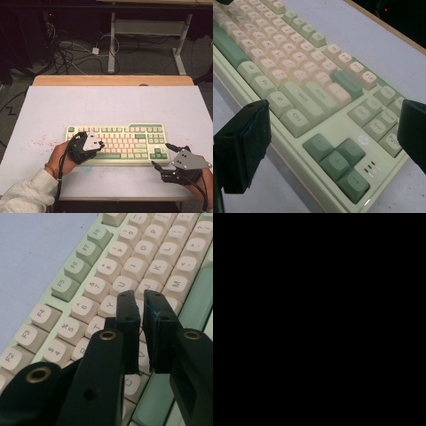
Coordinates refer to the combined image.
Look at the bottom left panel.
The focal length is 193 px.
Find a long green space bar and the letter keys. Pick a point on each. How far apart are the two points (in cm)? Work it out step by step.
Long green space bar: pixel (199, 300), depth ≈ 13.1 cm
Letter keys: pixel (134, 269), depth ≈ 15.1 cm
Difference in the image plane ≈ 5.1 cm
Depth difference = 15.1 - 13.1 = 2.0 cm
Distance = √(difference in the image plane² + depth difference²) = √(5.1² + 2.0²) = 5.5 cm
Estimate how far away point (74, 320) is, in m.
0.140
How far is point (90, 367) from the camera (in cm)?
6.1
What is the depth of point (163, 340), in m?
0.084
